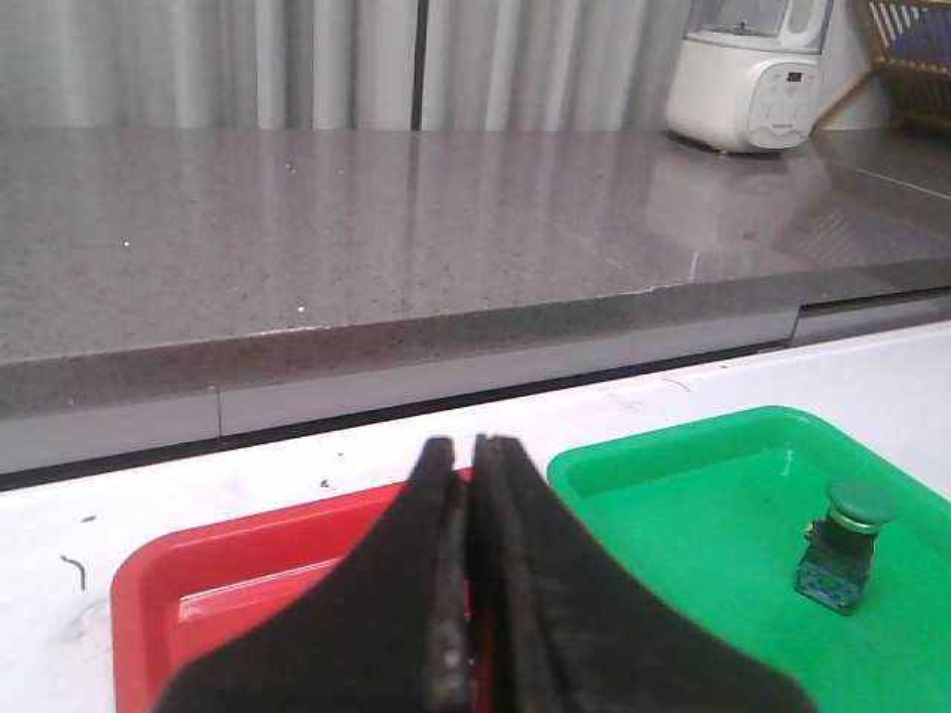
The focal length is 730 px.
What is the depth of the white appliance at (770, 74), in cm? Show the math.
True size: about 24.1 cm
Edge pixels: (678, 62), (821, 81)
Size in the image = sqrt((821 - 678)^2 + (81 - 62)^2) = 144 px
Distance = focal length * true size / size in the image = 730 * 24.1 / 144 = 122.2 cm
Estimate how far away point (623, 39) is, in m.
1.328
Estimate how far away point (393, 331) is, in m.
0.555
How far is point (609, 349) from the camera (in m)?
0.670
